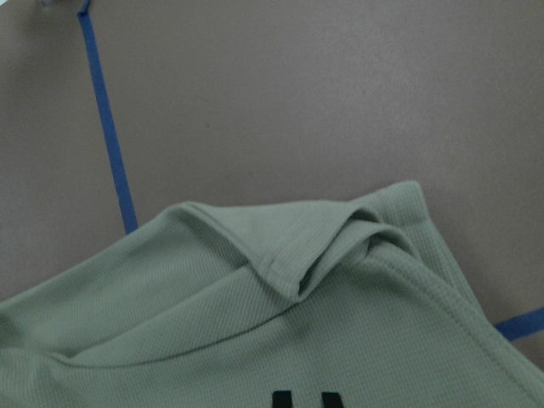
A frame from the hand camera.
the surface at (151,365) vs the surface at (42,163) nearer = the surface at (151,365)
further back: the surface at (458,186) or the surface at (104,77) = the surface at (104,77)
the surface at (151,365) distance from the surface at (403,211) = 17.3 centimetres
line length the surface at (458,186) to the surface at (42,163) = 29.7 centimetres
the surface at (296,27) distance from viewpoint = 28.2 centimetres
the surface at (403,211) camera range = 22.0 centimetres
range to the surface at (167,39) = 30.9 centimetres
